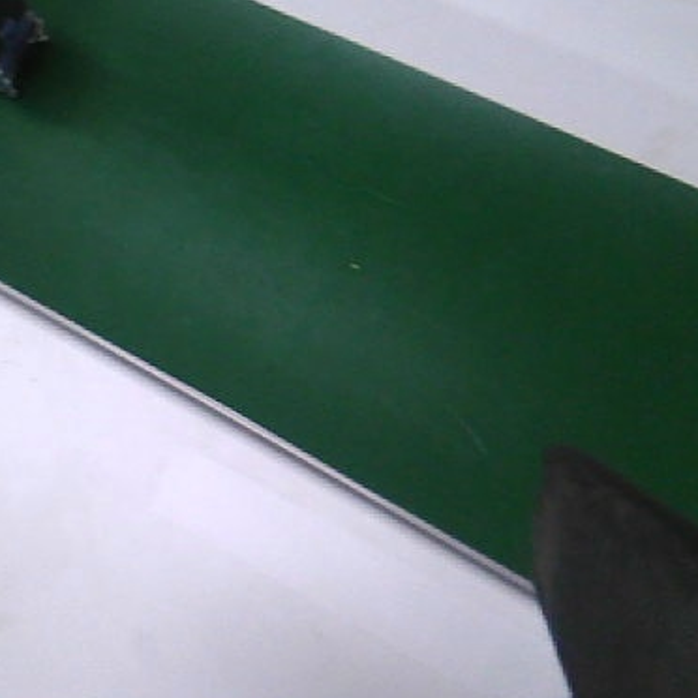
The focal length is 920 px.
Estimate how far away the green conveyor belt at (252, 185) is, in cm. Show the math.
Physical size ≈ 14.4 cm
Edge pixels: (173, 374), (318, 32)
Apparent size = √((318 - 173)² + (374 - 32)²) = 371 px
Distance from the camera = focal length · physical size / apparent size = 920 · 14.4 / 371 = 35.7 cm
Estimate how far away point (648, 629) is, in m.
0.09
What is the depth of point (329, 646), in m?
0.36
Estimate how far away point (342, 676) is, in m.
0.36
